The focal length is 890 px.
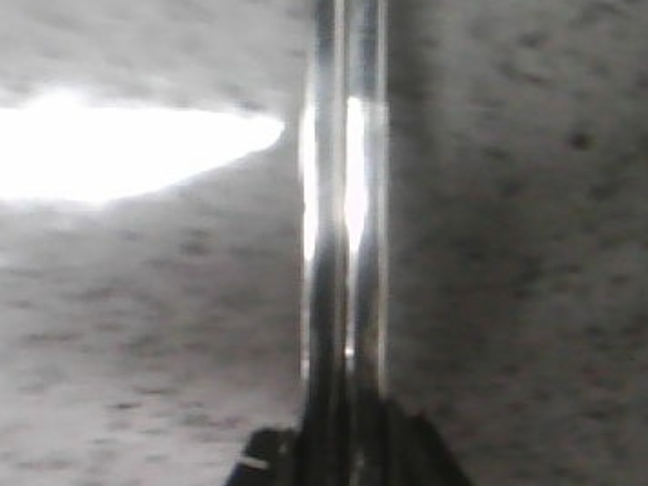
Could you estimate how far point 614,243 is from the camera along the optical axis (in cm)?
12.6

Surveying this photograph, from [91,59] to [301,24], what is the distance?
29mm

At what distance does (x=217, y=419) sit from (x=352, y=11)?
65mm

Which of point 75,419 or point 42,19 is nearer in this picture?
point 42,19

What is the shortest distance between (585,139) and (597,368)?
3.5 centimetres

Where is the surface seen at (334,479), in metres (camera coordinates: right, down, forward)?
(0.001, 0.031, 0.118)

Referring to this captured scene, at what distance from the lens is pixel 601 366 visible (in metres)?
0.132

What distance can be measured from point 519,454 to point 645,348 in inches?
0.98

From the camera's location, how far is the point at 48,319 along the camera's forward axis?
135 mm

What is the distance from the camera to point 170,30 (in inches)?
4.70

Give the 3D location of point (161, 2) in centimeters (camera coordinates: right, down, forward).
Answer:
(-2.1, -3.1, 11.8)

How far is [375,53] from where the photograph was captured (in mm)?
119

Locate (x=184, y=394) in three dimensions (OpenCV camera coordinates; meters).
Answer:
(-0.021, 0.023, 0.138)

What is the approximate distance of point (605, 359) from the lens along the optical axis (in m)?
0.132

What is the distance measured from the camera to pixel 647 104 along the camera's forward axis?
11.9 centimetres

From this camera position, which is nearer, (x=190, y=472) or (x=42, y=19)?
(x=42, y=19)

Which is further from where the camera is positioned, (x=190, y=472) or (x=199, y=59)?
(x=190, y=472)

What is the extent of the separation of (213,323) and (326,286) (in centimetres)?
1.9

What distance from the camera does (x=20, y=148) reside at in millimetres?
126

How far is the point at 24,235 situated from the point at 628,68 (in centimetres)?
8.7

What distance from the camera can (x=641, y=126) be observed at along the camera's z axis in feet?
0.394
